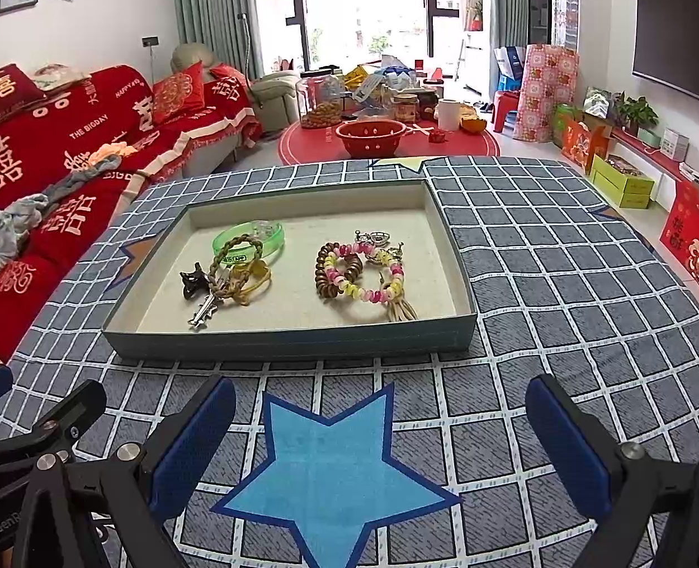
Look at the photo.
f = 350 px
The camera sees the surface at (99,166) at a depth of 106.1cm.
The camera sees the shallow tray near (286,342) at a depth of 22.2cm.
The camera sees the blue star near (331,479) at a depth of 17.1cm.
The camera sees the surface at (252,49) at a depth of 269.1cm.
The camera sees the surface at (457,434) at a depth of 18.3cm.
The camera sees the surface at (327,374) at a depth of 22.7cm.
